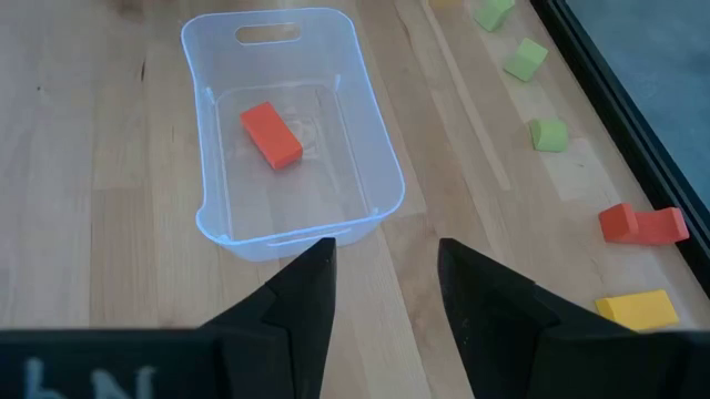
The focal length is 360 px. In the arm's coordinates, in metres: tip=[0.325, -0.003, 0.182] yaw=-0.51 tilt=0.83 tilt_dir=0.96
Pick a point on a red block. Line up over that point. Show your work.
Red block: at (655, 227)
Where the gripper would land: (339, 335)
Offset right in the picture ≈ 0.299 m
Offset up in the picture ≈ 0.097 m
Picture right, in the arm's axes = (cos(yaw), sin(yaw)) = (cos(-0.51), sin(-0.51)) = (0.873, -0.488)
Picture up, in the arm's axes = (-sin(yaw), cos(yaw)) = (0.488, 0.873)
Move = offset right × picture right + offset up × picture up = 0.299 × (0.873, -0.488) + 0.097 × (0.488, 0.873) = (0.308, -0.061) m
Goal = tip + move = (0.325, -0.003) + (0.308, -0.061) = (0.633, -0.064) m
Distance to move = √(0.308² + (-0.061)²) = 0.314 m
Lined up to begin with (within 0.02 m)? 0.314 ≥ 0.02, so no
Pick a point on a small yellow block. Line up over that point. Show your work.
Small yellow block: at (641, 310)
Where the gripper would land: (339, 335)
Offset right in the picture ≈ 0.262 m
Offset up in the picture ≈ 0.021 m
Picture right, in the arm's axes = (cos(yaw), sin(yaw)) = (cos(-0.51), sin(-0.51)) = (0.873, -0.488)
Picture up, in the arm's axes = (-sin(yaw), cos(yaw)) = (0.488, 0.873)
Move = offset right × picture right + offset up × picture up = 0.262 × (0.873, -0.488) + 0.021 × (0.488, 0.873) = (0.239, -0.110) m
Goal = tip + move = (0.325, -0.003) + (0.239, -0.110) = (0.564, -0.113) m
Distance to move = √(0.239² + (-0.110)²) = 0.263 m
Lined up to begin with (within 0.02 m)? 0.263 ≥ 0.02, so no
